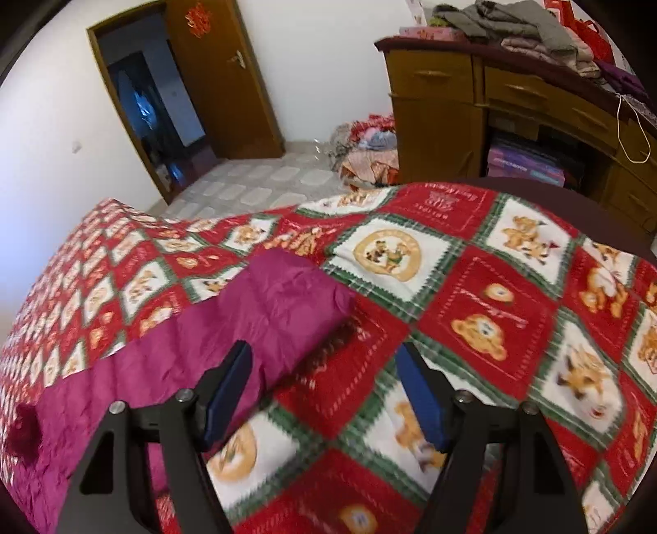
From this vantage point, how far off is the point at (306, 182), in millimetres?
1554 mm
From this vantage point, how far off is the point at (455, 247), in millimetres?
182 mm
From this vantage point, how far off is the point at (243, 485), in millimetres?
109 mm
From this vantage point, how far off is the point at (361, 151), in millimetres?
1209 mm
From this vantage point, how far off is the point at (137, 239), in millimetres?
385 mm
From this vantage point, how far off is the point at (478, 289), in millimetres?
158 mm
